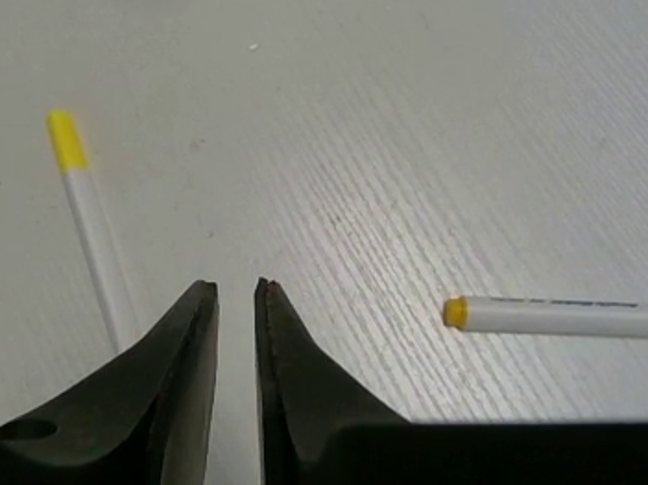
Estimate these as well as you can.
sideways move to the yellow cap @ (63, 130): 8.5 centimeters to the left
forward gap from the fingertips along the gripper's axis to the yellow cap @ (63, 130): 15.3 centimeters
